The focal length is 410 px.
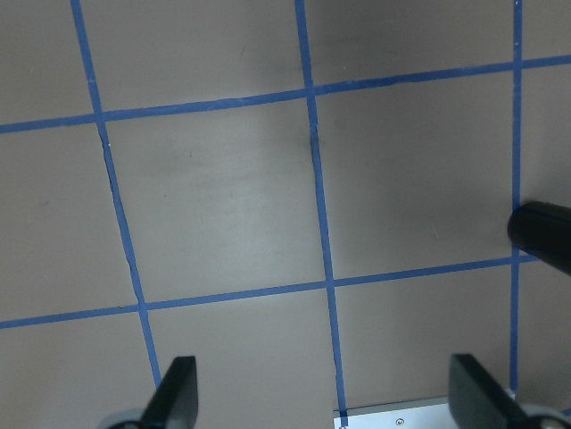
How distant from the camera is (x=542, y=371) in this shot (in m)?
0.574

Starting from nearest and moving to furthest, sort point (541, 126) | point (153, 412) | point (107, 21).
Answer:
point (153, 412), point (107, 21), point (541, 126)

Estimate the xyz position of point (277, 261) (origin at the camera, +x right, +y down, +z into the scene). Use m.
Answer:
(-0.015, 0.060, 0.521)

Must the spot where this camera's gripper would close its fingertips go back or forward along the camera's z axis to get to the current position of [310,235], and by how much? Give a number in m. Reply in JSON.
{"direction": "forward", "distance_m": 0.354}

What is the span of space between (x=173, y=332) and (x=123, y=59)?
337 mm

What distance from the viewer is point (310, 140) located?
0.487 m

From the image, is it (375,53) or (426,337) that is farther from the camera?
(426,337)

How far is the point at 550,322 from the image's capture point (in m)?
0.557

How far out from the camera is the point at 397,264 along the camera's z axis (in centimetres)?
52.9

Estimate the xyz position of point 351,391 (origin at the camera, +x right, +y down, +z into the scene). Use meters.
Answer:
(0.085, 0.244, 0.570)

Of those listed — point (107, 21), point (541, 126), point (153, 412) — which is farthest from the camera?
point (541, 126)

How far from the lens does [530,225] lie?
0.480m

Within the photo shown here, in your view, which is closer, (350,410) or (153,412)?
(153,412)

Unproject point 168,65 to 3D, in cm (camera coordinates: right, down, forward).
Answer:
(-13.6, -16.6, 46.2)

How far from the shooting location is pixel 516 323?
555mm

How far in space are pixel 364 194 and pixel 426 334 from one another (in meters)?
0.213

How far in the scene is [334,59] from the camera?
46.7 cm

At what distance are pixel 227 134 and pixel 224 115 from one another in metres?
0.022

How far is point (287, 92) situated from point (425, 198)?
21.1 cm

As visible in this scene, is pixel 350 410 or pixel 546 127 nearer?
pixel 546 127

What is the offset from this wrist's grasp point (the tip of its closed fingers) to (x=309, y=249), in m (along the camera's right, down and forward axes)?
(0.013, -0.013, 0.359)

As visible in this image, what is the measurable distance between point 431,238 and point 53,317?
1.614ft

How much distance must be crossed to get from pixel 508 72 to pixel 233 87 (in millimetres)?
319

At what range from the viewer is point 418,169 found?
50.1cm

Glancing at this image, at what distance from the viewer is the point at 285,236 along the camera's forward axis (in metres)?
0.514

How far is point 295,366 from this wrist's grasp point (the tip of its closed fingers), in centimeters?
42.4

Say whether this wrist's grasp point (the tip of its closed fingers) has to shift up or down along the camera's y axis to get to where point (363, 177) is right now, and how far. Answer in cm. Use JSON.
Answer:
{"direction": "up", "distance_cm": 10.3}
